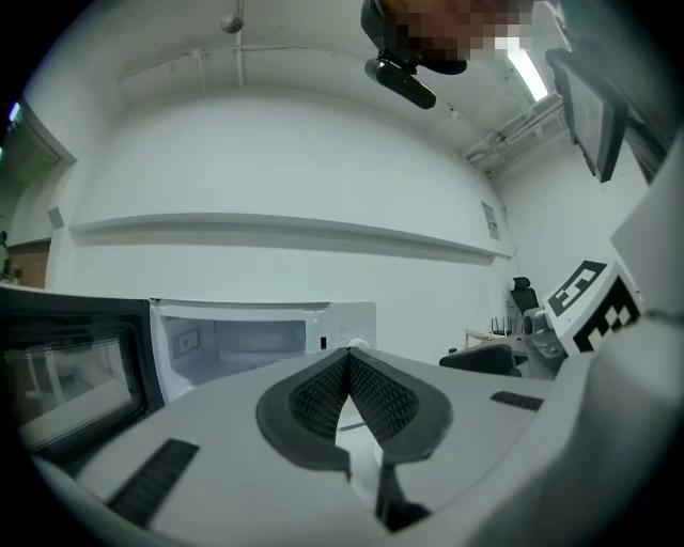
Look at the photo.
Is the spot at pixel column 409, row 150 more than 300 cm from where the picture was taken?
Answer: Nope.
Estimate the camera's range to the spot at pixel column 346, row 129. (Unit: cm)
Answer: 107.4
The spot at pixel column 408, row 309 vs the spot at pixel column 223, row 234: is the first one nearer the camera?
Answer: Nope.
Okay, the spot at pixel column 430, row 237 versus the spot at pixel column 476, row 186: which one's closer to the camera?
Answer: spot at pixel column 430, row 237
